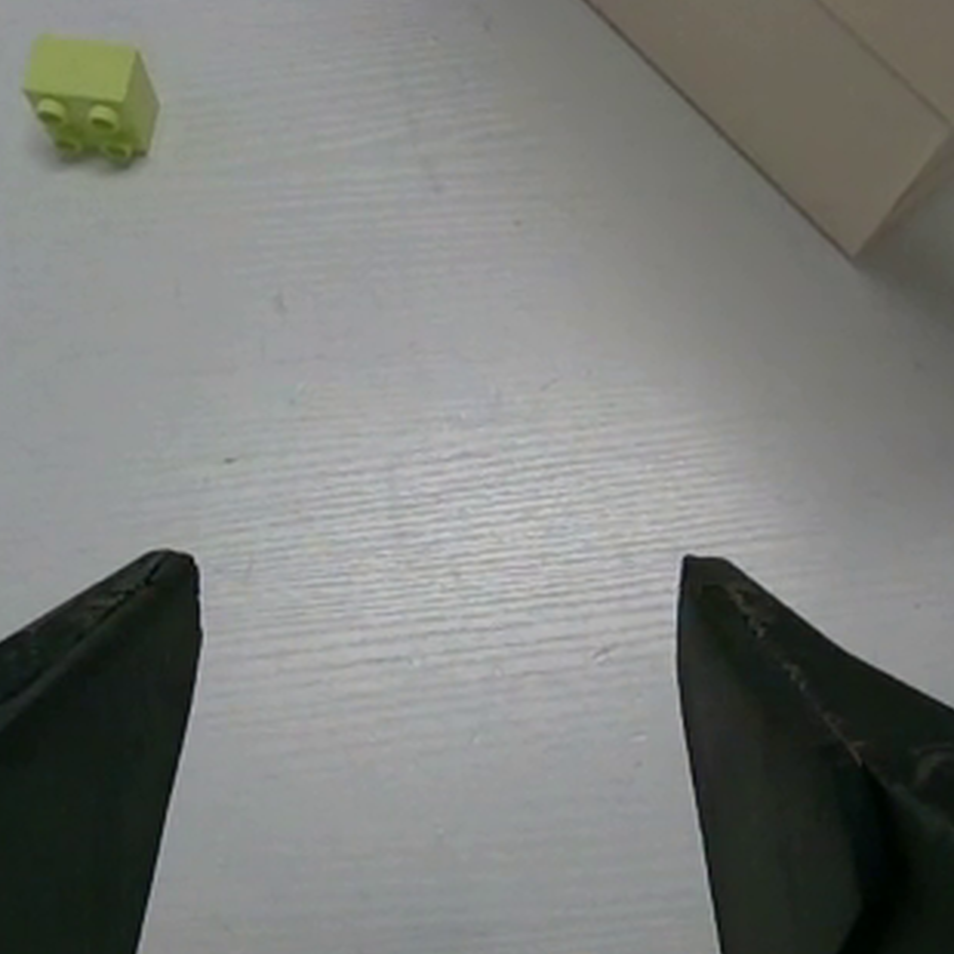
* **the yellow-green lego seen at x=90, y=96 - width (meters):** 0.039
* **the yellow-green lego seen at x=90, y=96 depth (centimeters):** 35.9
